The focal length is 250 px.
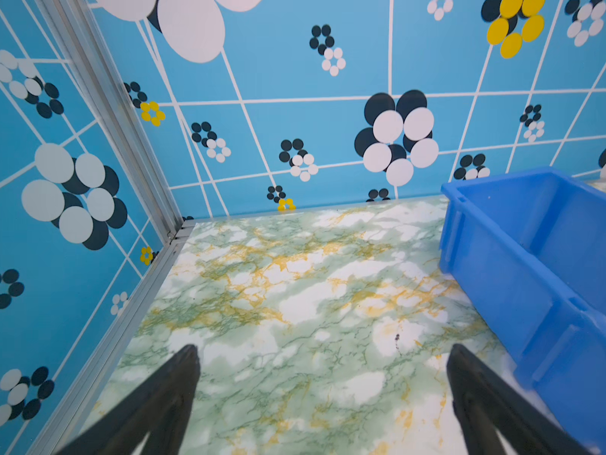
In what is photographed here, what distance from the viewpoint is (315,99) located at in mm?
420

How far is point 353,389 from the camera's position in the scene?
257 mm

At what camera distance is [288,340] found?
0.303m

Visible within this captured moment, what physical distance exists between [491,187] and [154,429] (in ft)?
1.235

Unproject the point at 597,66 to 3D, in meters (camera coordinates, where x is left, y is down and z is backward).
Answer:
(-0.519, -0.264, -0.399)

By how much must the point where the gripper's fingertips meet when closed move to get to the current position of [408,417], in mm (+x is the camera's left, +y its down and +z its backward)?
(-91, 114, -137)

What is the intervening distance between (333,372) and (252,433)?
0.089 m

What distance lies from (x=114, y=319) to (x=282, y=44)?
464 millimetres

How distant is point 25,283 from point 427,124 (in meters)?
0.598

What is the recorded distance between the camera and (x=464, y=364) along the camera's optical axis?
81 mm

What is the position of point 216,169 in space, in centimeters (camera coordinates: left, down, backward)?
(16.1, -10.4, -48.5)

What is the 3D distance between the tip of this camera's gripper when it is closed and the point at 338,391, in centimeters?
19.4

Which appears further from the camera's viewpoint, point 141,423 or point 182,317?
point 182,317

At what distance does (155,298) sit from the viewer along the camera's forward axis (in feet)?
1.237

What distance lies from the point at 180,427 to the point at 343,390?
20.3 centimetres

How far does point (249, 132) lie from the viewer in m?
0.448

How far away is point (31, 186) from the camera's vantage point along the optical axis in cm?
30.9

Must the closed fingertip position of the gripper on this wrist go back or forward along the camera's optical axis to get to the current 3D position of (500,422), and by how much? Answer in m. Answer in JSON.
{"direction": "back", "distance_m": 0.031}

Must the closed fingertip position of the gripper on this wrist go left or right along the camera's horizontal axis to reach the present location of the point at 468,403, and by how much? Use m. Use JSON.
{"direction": "right", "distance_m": 0.047}

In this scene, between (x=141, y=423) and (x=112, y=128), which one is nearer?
(x=141, y=423)

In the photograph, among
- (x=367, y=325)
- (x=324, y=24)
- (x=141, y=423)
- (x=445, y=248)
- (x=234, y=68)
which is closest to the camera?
(x=141, y=423)

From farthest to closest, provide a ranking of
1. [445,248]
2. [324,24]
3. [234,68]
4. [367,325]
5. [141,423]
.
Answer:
[234,68], [324,24], [445,248], [367,325], [141,423]

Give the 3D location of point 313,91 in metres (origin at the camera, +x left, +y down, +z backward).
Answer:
(-0.019, -0.214, -0.413)

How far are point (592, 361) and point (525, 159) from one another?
1.523 feet

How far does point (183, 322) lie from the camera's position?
339mm

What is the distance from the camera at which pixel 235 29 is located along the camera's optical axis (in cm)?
36.6

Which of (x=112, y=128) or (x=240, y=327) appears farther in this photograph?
(x=112, y=128)
